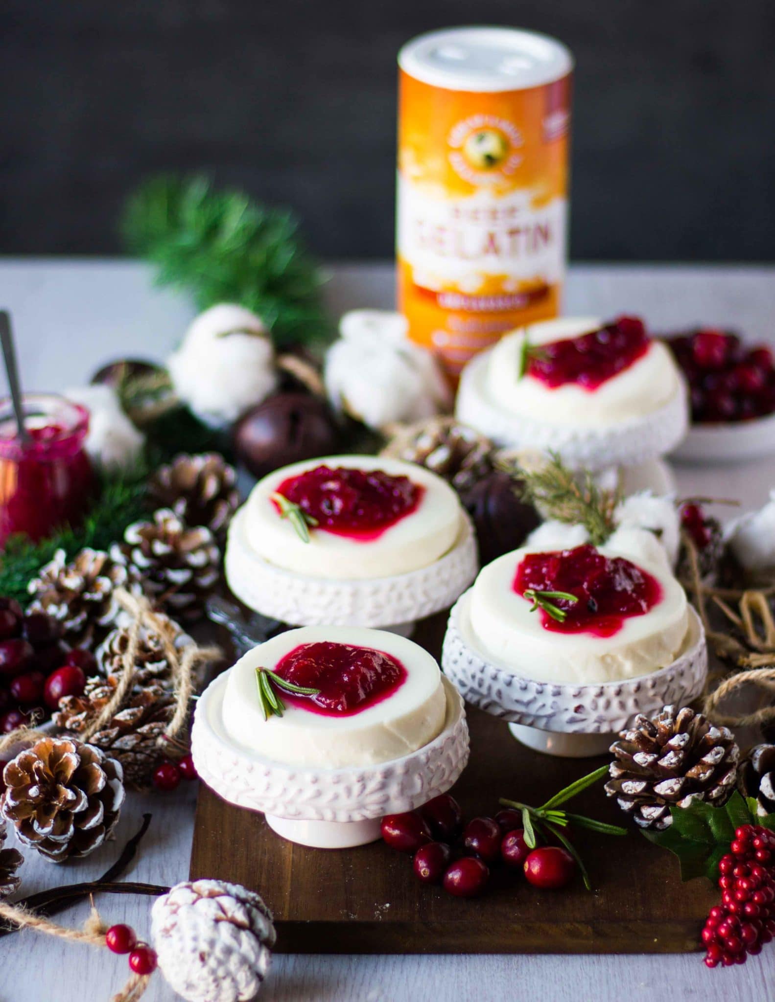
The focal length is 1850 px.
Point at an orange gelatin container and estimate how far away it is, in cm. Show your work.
Position in the image: (480, 184)
Endpoints: (456, 374), (489, 28)
Size in the image = sqrt((489 - 456)^2 + (374 - 28)^2) = 348 px
Physical size ≈ 18.0 cm
Distance from the camera = focal length * physical size / size in the image = 1850 * 18.0 / 348 = 95.7 cm
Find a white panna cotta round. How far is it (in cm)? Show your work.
Position in the image: (339, 731)
Endpoints: (223, 711), (445, 702)
Size in the image = sqrt((445 - 223)^2 + (711 - 702)^2) = 222 px
Physical size ≈ 8.0 cm
Distance from the camera = focal length * physical size / size in the image = 1850 * 8.0 / 222 = 66.7 cm
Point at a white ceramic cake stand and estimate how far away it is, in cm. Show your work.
Position in the image: (322, 787)
Endpoints: (198, 771), (452, 784)
Size in the image = sqrt((452 - 198)^2 + (784 - 771)^2) = 254 px
Physical size ≈ 9.1 cm
Distance from the camera = focal length * physical size / size in the image = 1850 * 9.1 / 254 = 66.3 cm
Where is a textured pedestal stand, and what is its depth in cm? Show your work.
Position in the image: (570, 701)
Endpoints: (445, 673), (694, 697)
Size in the image = sqrt((694 - 445)^2 + (697 - 673)^2) = 250 px
Physical size ≈ 9.5 cm
Distance from the camera = focal length * physical size / size in the image = 1850 * 9.5 / 250 = 70.3 cm
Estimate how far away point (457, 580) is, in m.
0.776
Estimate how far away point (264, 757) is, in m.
0.658
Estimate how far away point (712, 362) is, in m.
1.000
